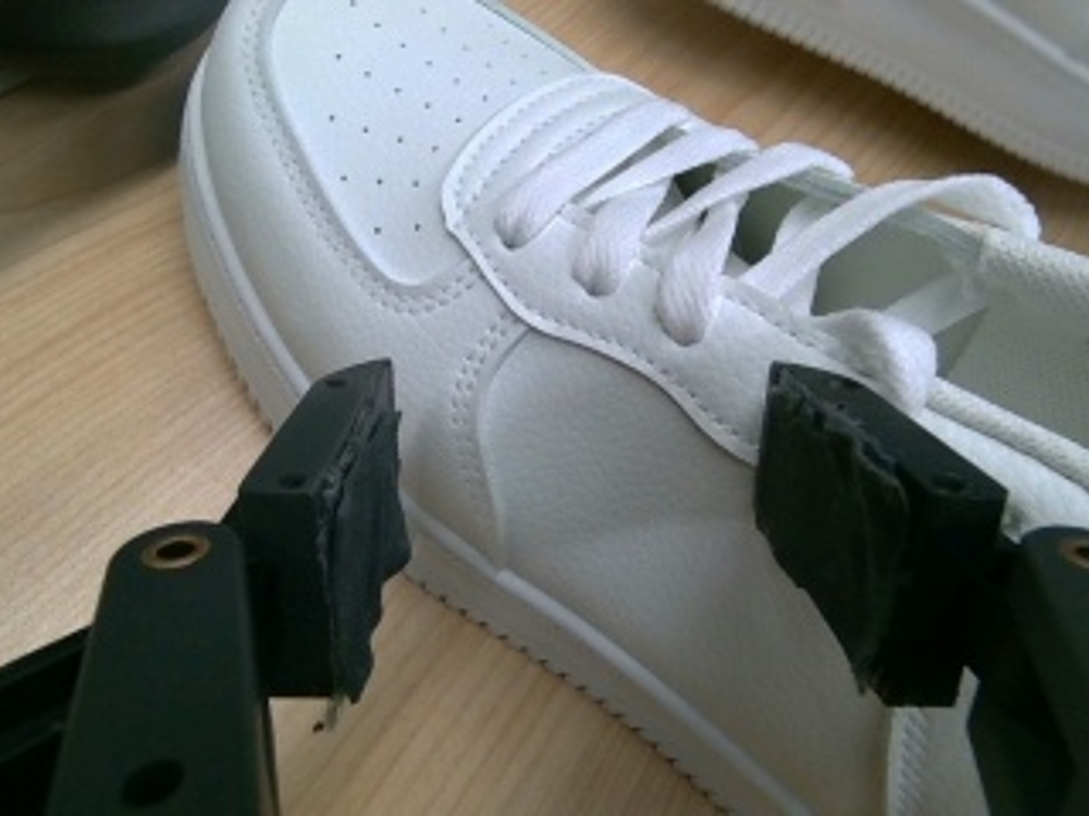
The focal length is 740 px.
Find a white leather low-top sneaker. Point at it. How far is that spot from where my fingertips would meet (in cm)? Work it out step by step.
Where the fingertips would meet: at (573, 421), depth: about 11.2 cm
White leather low-top sneaker: at (474, 215), depth: about 12.6 cm
Forward = object depth - fingertip depth = 12.6 - 11.2 = 1.4 cm
Right of the fingertips: about -1.5 cm
Down from the fingertips: about -3.5 cm
Distance = sqrt(forward^2 + right^2 + down^2) = sqrt(1.4^2 + (-1.5)^2 + (-3.5)^2) = 4.1 cm
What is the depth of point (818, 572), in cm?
8.4
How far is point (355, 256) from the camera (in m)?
0.132
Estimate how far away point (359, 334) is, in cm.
12.9
